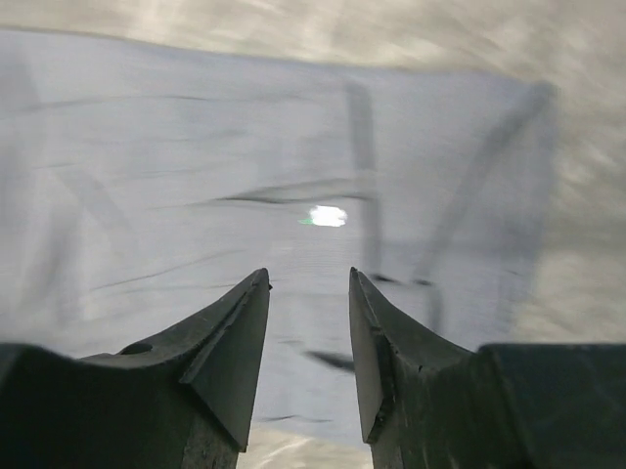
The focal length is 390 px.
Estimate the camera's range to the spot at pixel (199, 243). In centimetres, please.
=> The camera is 25.3 centimetres from the spot at pixel (199, 243).
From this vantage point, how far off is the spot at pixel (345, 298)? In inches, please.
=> Estimated at 9.3 inches.
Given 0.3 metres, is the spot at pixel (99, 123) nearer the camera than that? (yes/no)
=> Yes.
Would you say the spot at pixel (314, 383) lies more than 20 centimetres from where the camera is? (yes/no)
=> Yes.
